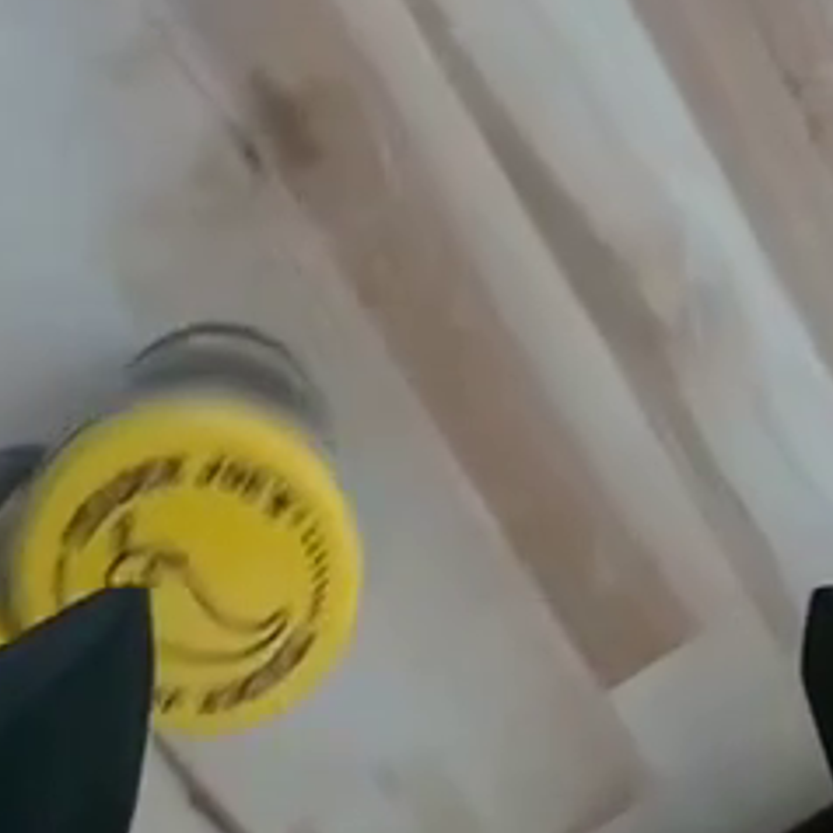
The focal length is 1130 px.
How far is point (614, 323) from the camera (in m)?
0.268
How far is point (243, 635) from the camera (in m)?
0.160
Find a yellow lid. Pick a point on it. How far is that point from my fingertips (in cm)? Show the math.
Where the fingertips would meet: at (489, 634), depth ≈ 10.9 cm
Yellow lid: at (190, 505), depth ≈ 15.3 cm
Ahead = object depth - fingertip depth = 15.3 - 10.9 = 4.4 cm
Right of the fingertips ≈ -3.6 cm
Down from the fingertips ≈ -1.0 cm
Distance = √(ahead² + right² + down²) = √(4.4² + (-3.6)² + (-1.0)²) = 5.8 cm
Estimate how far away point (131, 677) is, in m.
0.098
